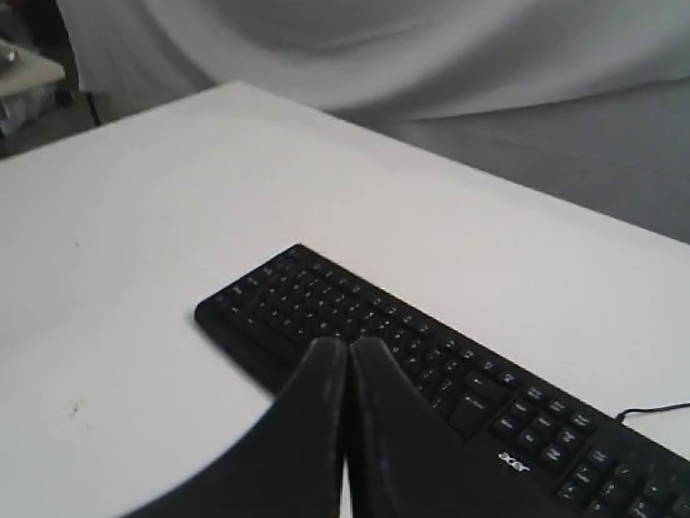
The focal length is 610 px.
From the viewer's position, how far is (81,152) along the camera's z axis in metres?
0.917

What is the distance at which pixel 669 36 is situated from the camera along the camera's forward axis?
0.885m

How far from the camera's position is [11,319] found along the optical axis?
0.609 meters

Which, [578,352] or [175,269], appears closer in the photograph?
[578,352]

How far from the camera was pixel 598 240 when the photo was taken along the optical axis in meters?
0.660

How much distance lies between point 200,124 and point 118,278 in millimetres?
401

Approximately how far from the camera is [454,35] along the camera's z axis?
1.093m

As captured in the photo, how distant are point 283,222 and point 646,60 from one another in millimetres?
607

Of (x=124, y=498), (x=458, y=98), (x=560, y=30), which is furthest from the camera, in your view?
(x=458, y=98)

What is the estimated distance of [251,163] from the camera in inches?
33.73

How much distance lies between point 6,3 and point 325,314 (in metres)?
2.977

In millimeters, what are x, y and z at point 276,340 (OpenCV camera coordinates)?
(-59, 71, 534)

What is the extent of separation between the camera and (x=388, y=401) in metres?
0.090

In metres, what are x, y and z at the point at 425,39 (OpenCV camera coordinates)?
(0.150, -0.408, 1.139)

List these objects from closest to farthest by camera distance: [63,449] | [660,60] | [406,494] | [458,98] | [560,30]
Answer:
1. [406,494]
2. [63,449]
3. [660,60]
4. [560,30]
5. [458,98]

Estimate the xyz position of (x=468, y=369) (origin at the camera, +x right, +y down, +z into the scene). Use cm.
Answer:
(9.7, 8.7, 49.0)

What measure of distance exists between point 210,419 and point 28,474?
13.5 cm

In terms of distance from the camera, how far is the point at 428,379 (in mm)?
483

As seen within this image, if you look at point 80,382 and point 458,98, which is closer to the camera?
point 80,382

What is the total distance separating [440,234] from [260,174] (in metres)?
0.276

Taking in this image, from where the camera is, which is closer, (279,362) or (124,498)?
(124,498)

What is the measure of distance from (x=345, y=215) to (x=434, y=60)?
0.539 metres

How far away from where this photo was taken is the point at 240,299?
58.2 cm
